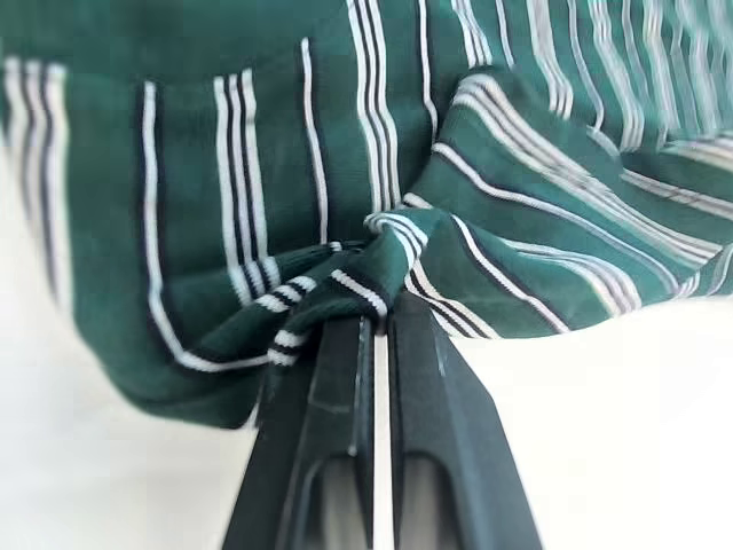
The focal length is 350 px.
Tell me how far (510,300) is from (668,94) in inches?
6.34

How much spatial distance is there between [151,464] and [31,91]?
0.396 ft

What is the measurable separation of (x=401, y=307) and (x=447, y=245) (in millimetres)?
38

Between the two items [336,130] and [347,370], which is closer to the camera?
[347,370]

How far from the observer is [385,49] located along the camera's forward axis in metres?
0.112

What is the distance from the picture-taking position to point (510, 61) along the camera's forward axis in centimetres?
13.6

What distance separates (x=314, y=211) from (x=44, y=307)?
8.9 centimetres

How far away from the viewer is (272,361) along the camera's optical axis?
7.2 cm

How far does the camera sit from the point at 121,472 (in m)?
0.099

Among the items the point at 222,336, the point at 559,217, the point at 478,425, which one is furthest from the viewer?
the point at 559,217

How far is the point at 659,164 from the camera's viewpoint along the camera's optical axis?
156 mm

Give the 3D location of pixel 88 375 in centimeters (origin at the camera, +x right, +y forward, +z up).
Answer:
(-8.5, 10.5, -2.6)

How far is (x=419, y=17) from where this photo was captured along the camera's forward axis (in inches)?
4.64

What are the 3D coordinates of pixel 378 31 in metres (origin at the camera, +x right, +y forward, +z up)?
(0.002, 0.112, 0.082)

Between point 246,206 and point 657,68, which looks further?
point 657,68

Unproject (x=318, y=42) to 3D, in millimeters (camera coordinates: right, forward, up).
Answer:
(-16, 104, 73)

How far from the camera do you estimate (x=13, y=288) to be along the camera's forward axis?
10.7cm

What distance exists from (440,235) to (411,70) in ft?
0.192

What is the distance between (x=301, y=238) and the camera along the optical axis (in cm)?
10.0

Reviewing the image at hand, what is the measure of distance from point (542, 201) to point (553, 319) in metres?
0.043

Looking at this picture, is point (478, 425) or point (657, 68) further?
point (657, 68)

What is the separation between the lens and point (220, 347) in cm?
9.0

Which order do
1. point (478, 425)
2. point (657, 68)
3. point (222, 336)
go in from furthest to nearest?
point (657, 68) → point (222, 336) → point (478, 425)
